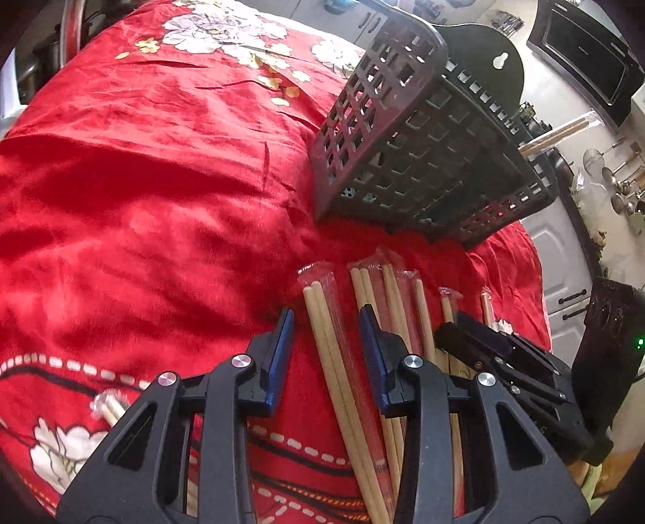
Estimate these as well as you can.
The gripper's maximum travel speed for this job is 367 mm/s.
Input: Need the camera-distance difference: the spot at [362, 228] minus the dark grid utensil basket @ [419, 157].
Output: The offset in depth of the spot at [362, 228] relative to the dark grid utensil basket @ [419, 157] is 49 mm.
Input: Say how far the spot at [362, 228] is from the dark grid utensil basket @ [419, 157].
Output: The Euclidean distance from the spot at [362, 228] to the dark grid utensil basket @ [419, 157] measures 62 mm.
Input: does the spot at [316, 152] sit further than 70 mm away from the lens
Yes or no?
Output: Yes.
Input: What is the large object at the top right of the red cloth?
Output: It is a dark plastic basket with a grid of holes.
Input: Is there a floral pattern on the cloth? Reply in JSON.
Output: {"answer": "yes"}
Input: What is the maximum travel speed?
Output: 367 mm/s
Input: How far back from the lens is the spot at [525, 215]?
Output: From the look of it, the spot at [525, 215] is 164 mm from the camera.
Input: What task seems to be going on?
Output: The robot seems to be picking up wrapped chopsticks, perhaps to put them in the basket.
